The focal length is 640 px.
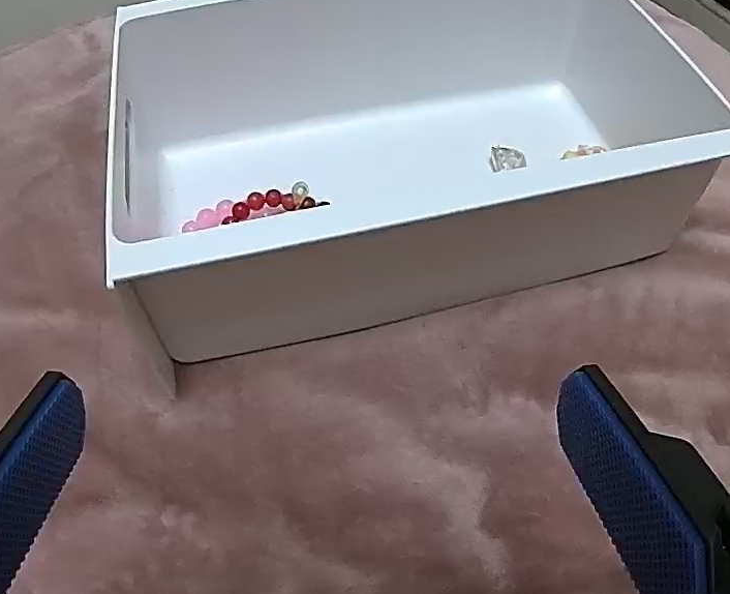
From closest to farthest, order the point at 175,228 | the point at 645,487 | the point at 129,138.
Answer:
the point at 645,487 → the point at 129,138 → the point at 175,228

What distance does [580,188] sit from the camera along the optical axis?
0.762 feet

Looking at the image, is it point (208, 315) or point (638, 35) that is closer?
point (208, 315)

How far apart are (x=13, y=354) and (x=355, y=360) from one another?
173mm

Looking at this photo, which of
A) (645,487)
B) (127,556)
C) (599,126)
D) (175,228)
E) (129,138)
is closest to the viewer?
(645,487)

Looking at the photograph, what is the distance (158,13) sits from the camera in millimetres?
296

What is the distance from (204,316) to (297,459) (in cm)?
7.4

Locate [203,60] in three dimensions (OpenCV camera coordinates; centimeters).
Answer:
(-9.0, -13.0, 32.7)

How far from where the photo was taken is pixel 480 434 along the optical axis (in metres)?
0.278

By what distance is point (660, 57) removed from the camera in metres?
0.302

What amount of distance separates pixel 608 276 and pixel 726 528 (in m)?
0.258

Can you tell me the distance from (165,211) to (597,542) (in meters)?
0.281

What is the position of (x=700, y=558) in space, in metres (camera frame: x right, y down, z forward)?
(0.044, 0.035, 0.070)

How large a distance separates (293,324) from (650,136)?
0.227 meters

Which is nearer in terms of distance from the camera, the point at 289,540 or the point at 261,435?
the point at 289,540

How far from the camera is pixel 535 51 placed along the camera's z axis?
380mm

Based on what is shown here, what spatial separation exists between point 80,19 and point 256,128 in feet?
2.398

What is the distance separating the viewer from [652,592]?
0.078 metres

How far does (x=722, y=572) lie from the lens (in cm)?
6.8

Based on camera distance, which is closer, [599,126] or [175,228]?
[175,228]

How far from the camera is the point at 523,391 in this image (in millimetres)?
287

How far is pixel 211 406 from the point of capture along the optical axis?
0.921 feet

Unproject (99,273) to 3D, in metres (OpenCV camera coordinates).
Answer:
(-0.139, -0.010, 0.314)
